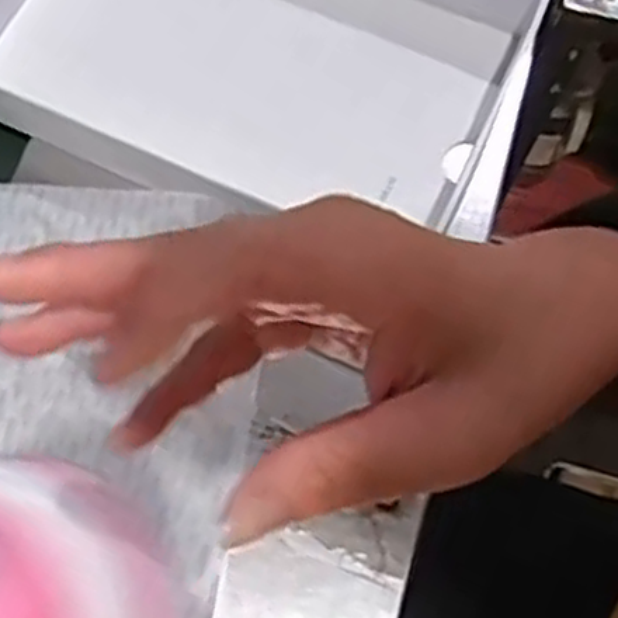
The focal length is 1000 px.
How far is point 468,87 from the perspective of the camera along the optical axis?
60.2cm

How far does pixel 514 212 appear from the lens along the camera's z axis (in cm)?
88.8

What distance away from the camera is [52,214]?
0.540m

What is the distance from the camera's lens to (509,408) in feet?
0.830

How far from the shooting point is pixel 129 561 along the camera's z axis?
0.237 meters

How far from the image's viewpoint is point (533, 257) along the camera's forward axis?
28.6 cm

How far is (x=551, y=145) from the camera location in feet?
2.691

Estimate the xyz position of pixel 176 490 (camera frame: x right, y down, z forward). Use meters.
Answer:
(-0.066, 0.088, 0.499)

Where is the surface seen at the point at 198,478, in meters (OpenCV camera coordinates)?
(-0.056, 0.083, 0.503)

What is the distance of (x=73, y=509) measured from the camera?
229 millimetres

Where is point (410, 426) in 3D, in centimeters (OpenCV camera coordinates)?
(2.3, 2.7, 24.7)

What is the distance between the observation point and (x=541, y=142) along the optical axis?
82.2cm
